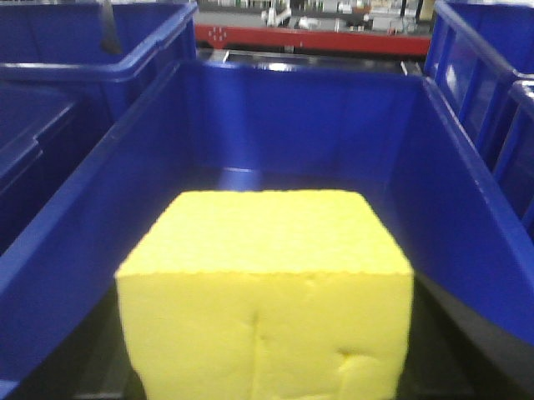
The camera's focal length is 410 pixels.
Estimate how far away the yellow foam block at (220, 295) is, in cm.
7.7
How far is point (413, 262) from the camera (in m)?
0.488
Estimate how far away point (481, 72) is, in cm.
65.1
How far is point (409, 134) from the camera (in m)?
0.561
